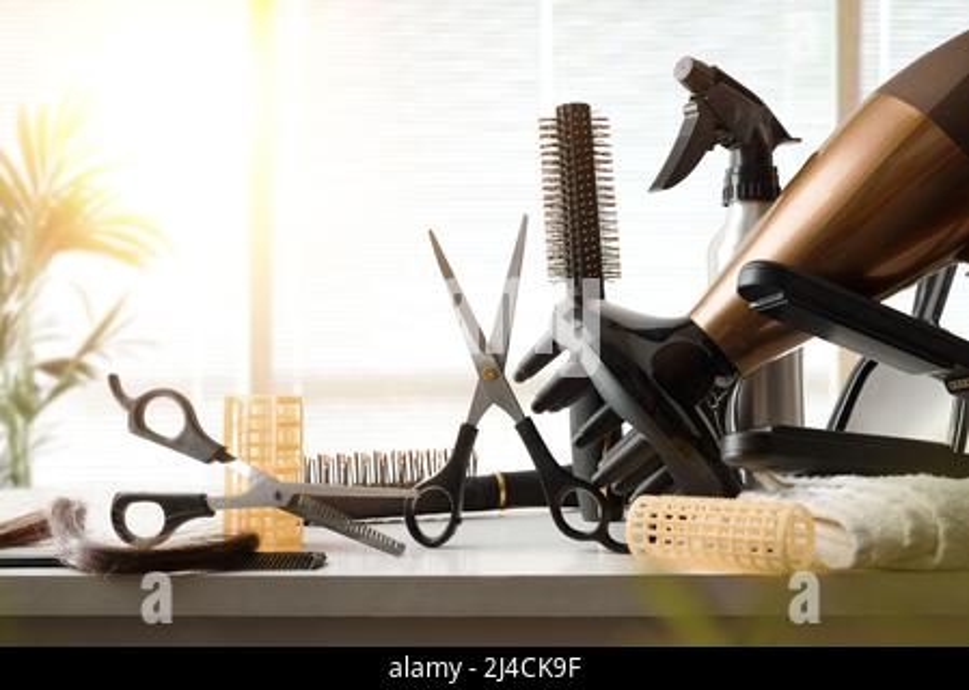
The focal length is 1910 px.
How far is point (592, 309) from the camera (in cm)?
98.4
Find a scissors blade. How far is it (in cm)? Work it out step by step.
Position in the image: (508, 300)
Edges: (499, 367), (525, 214)
Size in pixels = sqrt((525 - 499)**2 + (367 - 214)**2) = 155 px
Physical size ~ 8.1 cm
Distance from the camera = focal length * physical size / size in pixels = 1910 * 8.1 / 155 = 99.8 cm
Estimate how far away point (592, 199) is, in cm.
101.5
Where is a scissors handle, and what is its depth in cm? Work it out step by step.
Position in the image: (566, 490)
Edges: (516, 423), (620, 553)
Size in pixels = sqrt((620 - 516)**2 + (553 - 423)**2) = 166 px
Physical size ~ 8.5 cm
Distance from the camera = focal length * physical size / size in pixels = 1910 * 8.5 / 166 = 97.8 cm
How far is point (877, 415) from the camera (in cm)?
120.7
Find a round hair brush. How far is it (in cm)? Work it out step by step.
Position in the image: (581, 246)
Edges: (577, 104), (590, 518)
Size in pixels = sqrt((590 - 577)**2 + (518 - 104)**2) = 414 px
Physical size ~ 22.2 cm
Distance from the camera = focal length * physical size / size in pixels = 1910 * 22.2 / 414 = 102.4 cm
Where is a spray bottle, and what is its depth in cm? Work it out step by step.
Position in the image: (745, 210)
Edges: (711, 67), (771, 421)
Size in pixels = sqrt((771 - 711)**2 + (421 - 67)**2) = 359 px
Physical size ~ 19.7 cm
Distance from the camera = focal length * physical size / size in pixels = 1910 * 19.7 / 359 = 104.8 cm
